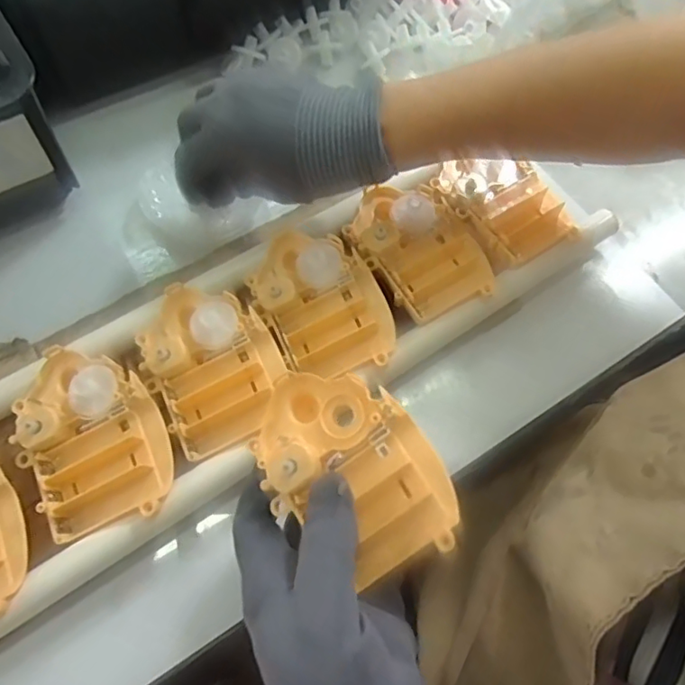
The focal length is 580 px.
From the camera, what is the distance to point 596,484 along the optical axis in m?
0.26

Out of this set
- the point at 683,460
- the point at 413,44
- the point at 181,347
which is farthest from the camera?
the point at 413,44

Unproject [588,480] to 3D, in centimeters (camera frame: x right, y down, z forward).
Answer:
(11.5, 6.5, 27.1)

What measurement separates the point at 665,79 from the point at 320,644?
30.2 centimetres

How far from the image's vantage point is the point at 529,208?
397mm

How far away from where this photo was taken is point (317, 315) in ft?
1.17

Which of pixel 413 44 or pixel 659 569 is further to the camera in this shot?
pixel 413 44

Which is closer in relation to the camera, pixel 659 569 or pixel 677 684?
pixel 659 569

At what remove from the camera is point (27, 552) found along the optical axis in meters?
0.29

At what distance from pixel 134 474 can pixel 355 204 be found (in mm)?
214

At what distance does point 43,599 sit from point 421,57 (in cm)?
46.4

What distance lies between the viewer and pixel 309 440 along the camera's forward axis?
27.7cm

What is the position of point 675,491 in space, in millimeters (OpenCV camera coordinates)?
(129, 58, 223)

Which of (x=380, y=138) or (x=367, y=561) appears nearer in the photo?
(x=367, y=561)

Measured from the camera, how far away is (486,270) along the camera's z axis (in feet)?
1.22

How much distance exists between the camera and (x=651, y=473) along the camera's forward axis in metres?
0.24

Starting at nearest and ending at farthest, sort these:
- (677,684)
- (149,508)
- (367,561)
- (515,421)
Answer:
(677,684), (367,561), (149,508), (515,421)

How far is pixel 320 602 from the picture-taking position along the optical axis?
0.715 feet

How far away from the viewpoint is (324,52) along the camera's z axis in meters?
0.48

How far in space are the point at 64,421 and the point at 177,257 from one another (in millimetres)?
143

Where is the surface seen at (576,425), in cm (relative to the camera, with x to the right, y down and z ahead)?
(16.4, 5.9, 40.6)

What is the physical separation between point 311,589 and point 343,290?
0.609 feet

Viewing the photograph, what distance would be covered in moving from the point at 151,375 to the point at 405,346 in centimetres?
14.9
